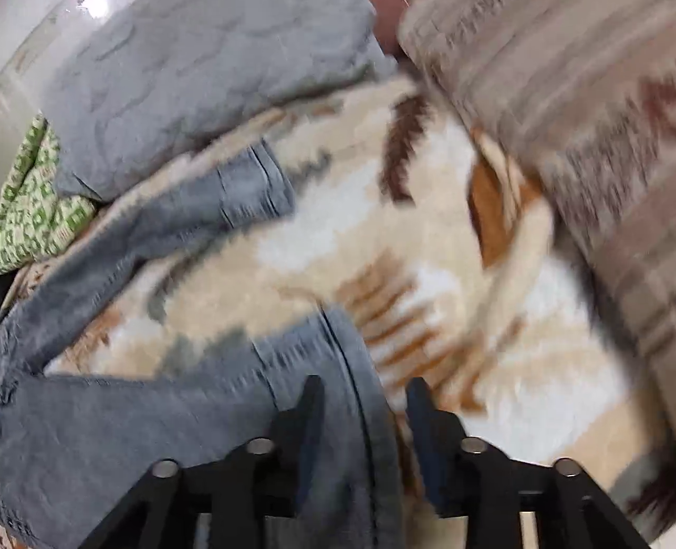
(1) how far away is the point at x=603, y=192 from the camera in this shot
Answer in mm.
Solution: 143mm
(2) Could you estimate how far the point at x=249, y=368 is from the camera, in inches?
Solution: 7.4in
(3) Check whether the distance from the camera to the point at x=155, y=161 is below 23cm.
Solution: no
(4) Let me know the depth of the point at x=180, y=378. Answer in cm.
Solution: 19.9cm
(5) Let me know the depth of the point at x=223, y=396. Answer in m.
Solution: 0.182m
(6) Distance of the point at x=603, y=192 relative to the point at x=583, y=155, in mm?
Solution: 32mm
